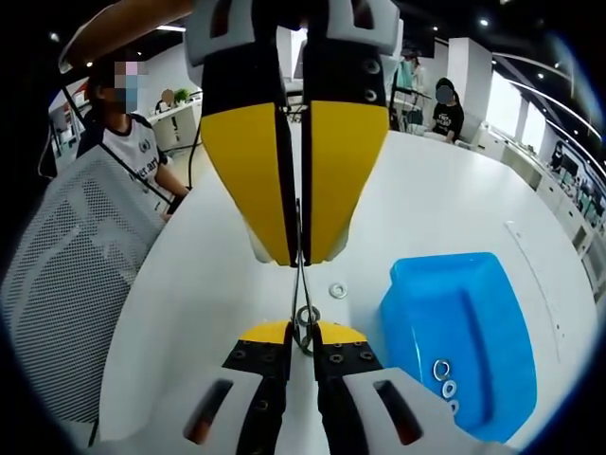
From the viewpoint of this photo, the point at (273, 272) is 18.2 cm away.
Of the pair the point at (187, 109) and the point at (425, 333), the one farther out is the point at (187, 109).
For the point at (444, 374) versus the point at (363, 203), the deeper object is the point at (363, 203).
Relative to the camera, the point at (382, 266) sits at a depth of 18.6 cm.
In camera coordinates, the point at (461, 206) has a depth of 26.5 cm.
The real-world distance between the point at (444, 374) and the point at (187, 109) is approximately 360.7 cm.
